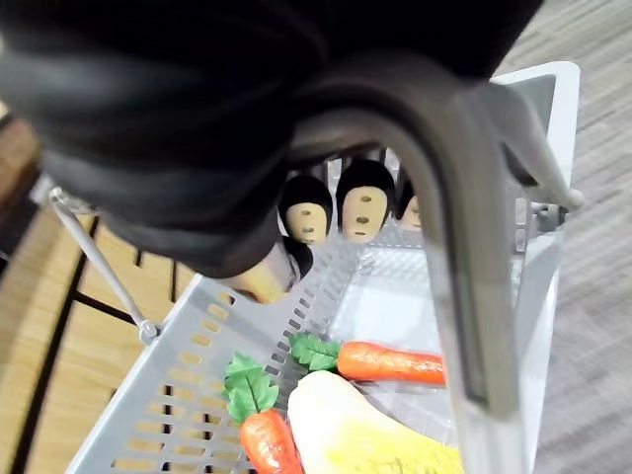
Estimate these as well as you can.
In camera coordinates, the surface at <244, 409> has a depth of 26 cm.
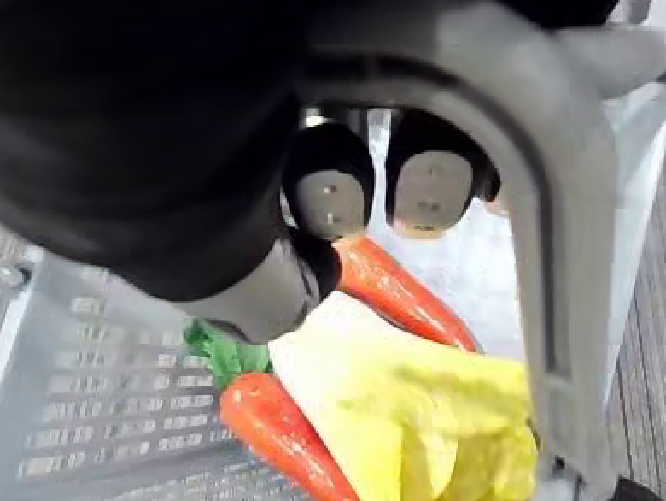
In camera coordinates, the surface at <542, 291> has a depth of 7 cm.
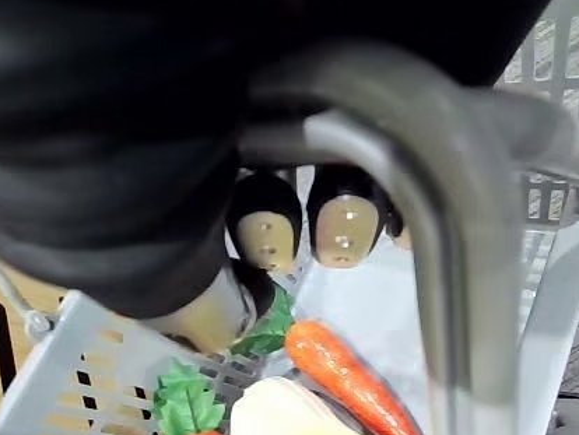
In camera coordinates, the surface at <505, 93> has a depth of 6 cm.
